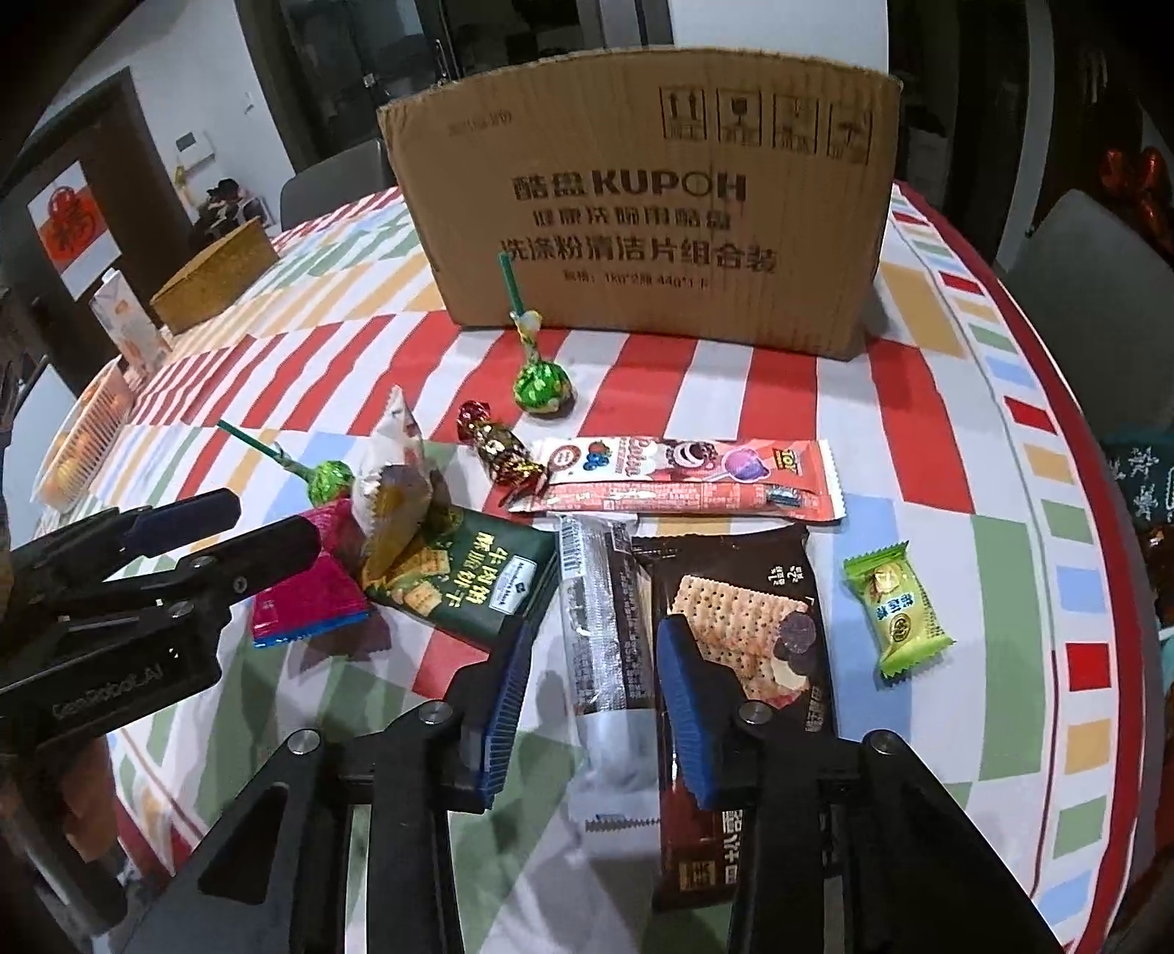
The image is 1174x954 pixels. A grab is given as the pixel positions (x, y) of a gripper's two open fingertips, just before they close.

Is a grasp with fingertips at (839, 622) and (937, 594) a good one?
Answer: Yes

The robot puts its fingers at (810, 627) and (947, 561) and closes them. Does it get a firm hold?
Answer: No

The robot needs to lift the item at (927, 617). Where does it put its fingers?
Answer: [[839, 632], [938, 590]]

